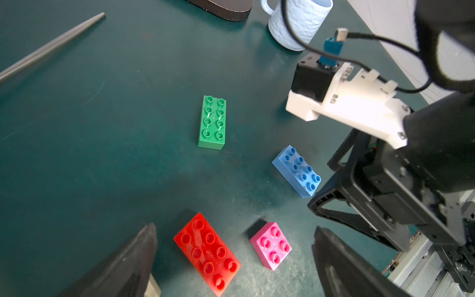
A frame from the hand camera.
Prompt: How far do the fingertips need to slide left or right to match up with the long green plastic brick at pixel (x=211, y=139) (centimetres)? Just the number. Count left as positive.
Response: +2.8

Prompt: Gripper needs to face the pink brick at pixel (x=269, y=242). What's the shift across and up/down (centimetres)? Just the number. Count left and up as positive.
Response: -3.6, -7.5

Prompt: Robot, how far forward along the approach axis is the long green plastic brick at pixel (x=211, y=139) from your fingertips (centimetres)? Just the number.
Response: 12.0

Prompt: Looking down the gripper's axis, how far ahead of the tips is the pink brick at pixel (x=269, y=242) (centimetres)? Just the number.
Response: 4.9

